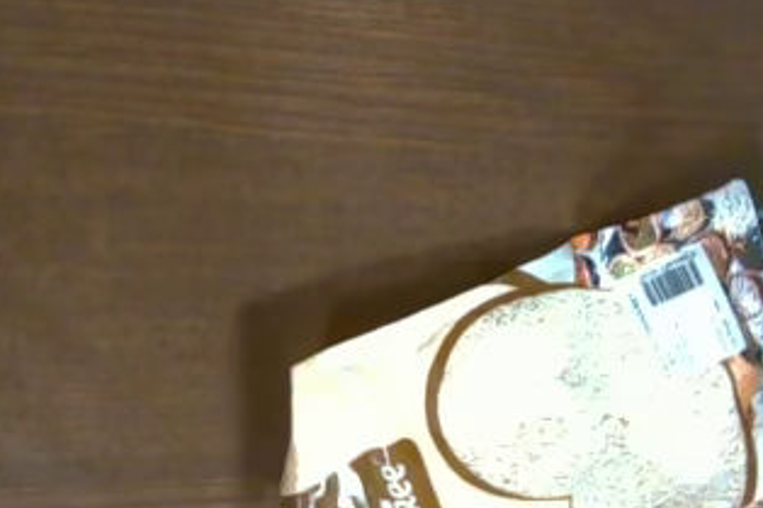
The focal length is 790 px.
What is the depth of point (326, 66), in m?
0.32
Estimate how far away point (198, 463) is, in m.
0.32
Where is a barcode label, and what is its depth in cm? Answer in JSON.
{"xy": [676, 292], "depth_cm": 33.2}
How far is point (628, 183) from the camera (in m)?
0.34
